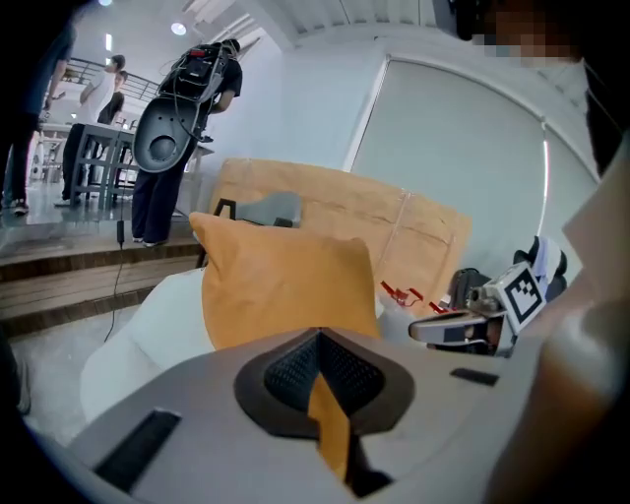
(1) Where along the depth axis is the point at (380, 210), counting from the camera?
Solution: 780 mm
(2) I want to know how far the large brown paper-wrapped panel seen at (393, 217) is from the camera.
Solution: 757 mm
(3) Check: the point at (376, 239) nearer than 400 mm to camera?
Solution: no
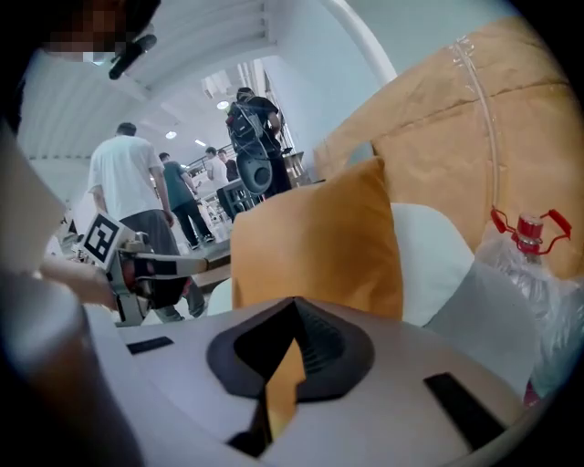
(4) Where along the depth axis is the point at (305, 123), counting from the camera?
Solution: 1558 mm
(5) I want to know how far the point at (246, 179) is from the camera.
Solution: 1153 mm
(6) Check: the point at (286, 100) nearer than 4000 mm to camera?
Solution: yes
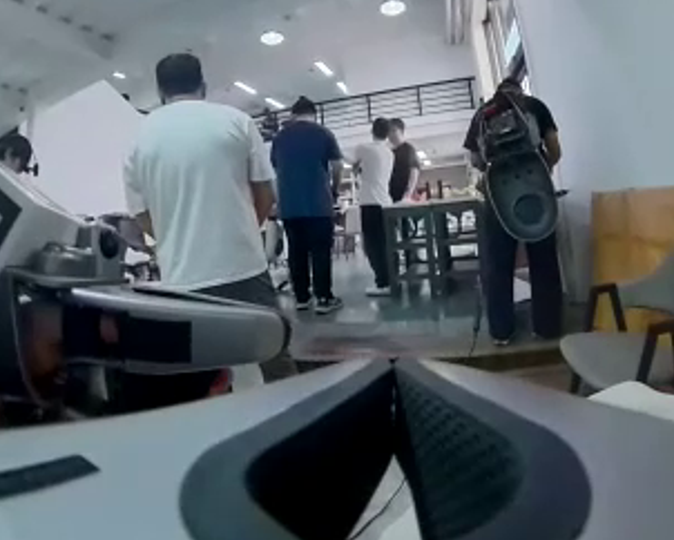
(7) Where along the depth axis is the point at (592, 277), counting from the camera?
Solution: 1718 mm
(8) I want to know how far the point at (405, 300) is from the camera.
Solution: 2733 mm
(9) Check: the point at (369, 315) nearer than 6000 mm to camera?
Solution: yes
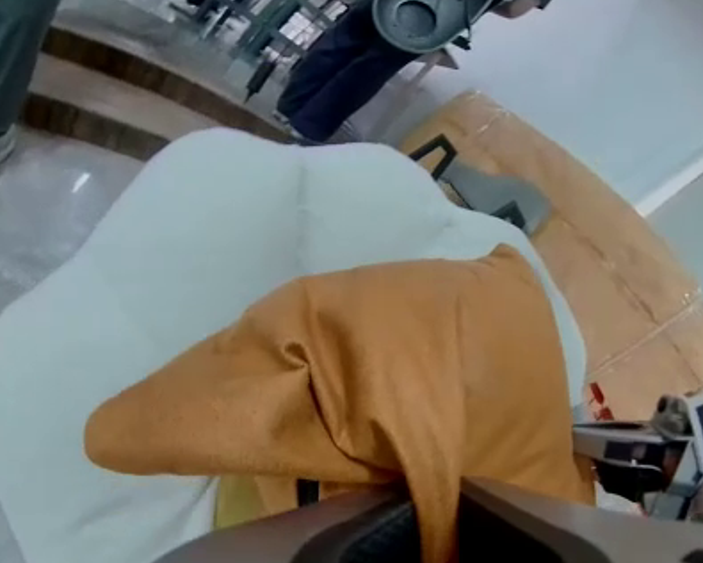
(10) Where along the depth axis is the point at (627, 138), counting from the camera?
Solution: 707 mm
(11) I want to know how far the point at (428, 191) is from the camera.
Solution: 397 mm
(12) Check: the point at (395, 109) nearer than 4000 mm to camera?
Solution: yes
